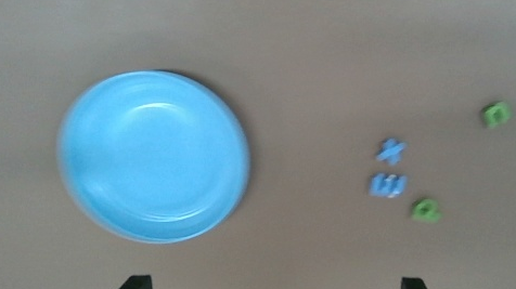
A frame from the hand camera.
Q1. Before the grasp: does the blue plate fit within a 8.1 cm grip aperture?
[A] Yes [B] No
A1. B

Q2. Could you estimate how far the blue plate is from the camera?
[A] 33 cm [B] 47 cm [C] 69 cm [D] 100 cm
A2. B

